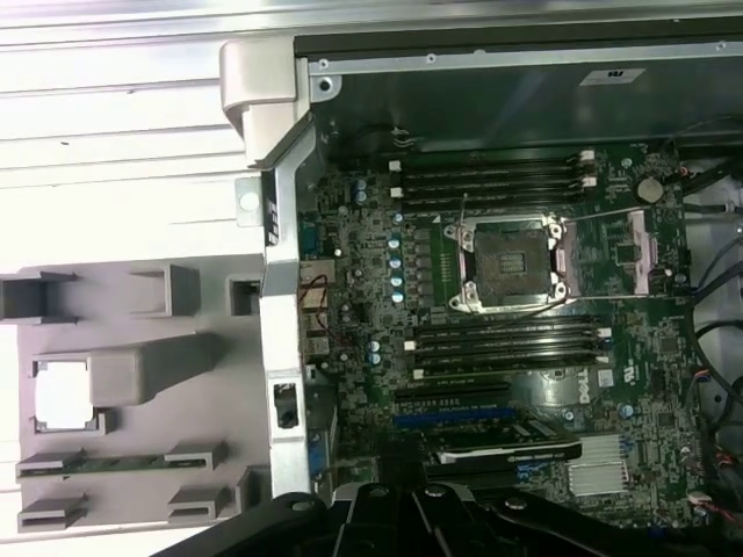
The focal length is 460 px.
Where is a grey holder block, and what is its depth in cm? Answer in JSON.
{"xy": [44, 515], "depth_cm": 33.4}
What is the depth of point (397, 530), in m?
0.093
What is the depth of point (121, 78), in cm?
37.8
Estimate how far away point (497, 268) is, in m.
0.358
